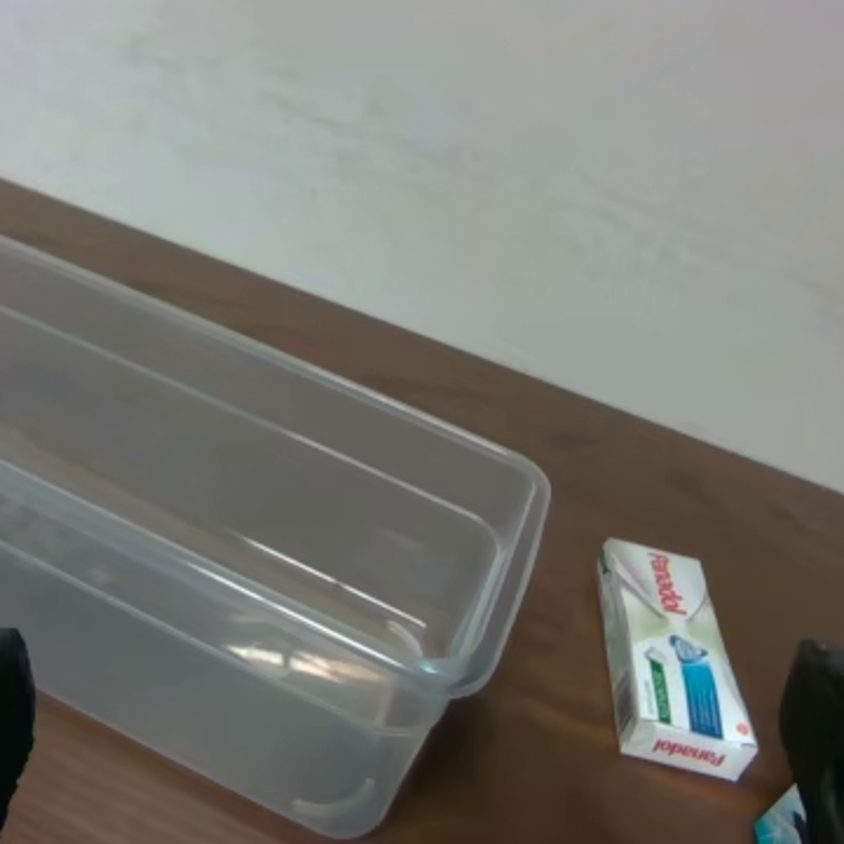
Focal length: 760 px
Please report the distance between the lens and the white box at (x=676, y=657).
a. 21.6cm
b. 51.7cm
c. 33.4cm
c
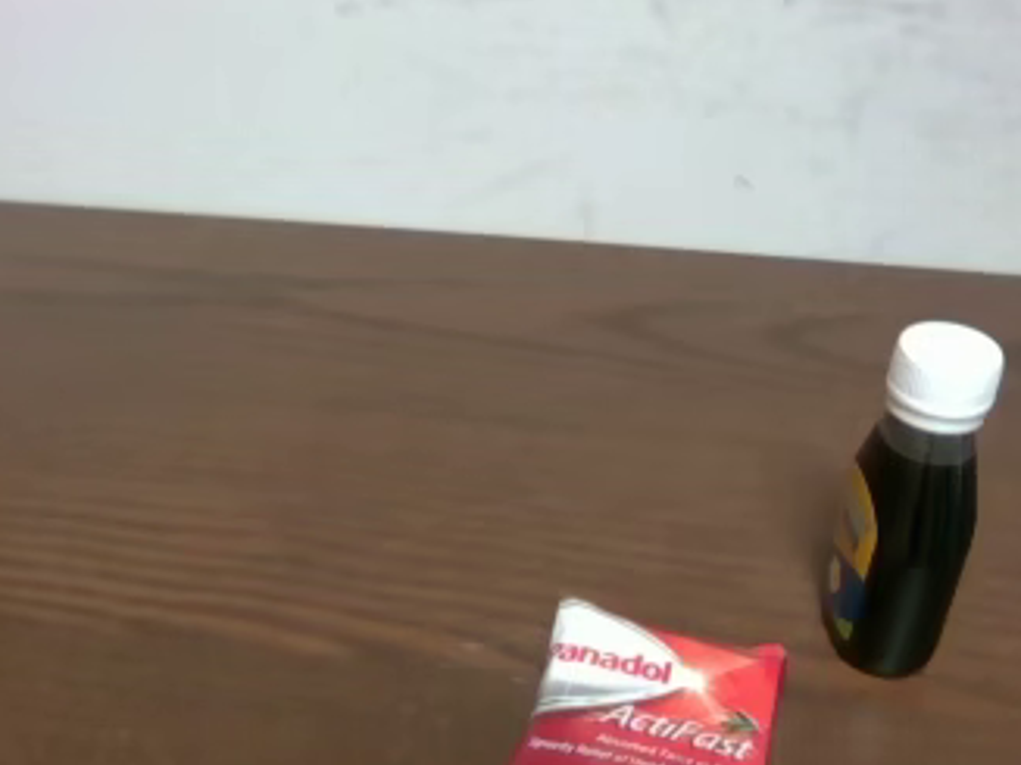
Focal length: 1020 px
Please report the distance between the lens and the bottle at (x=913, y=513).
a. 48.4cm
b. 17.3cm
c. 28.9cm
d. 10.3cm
c
